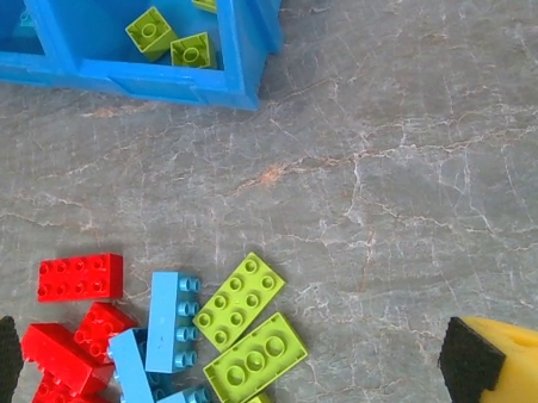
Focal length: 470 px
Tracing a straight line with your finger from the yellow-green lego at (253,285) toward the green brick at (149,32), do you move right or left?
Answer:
left
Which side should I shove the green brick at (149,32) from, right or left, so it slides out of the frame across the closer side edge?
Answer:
right
